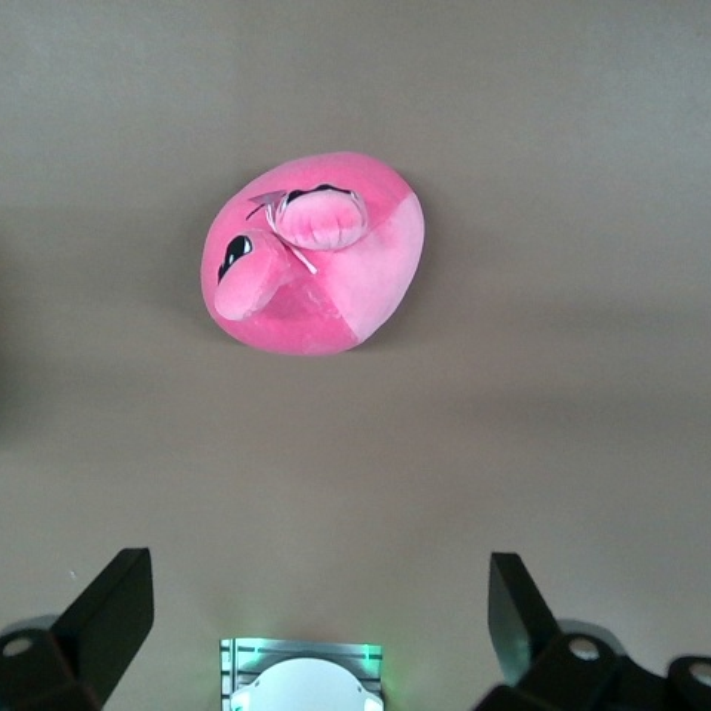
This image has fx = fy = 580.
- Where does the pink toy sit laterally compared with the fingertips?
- 2.1 cm left
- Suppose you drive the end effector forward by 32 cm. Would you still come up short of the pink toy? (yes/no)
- No
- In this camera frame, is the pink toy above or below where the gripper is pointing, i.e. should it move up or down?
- Up
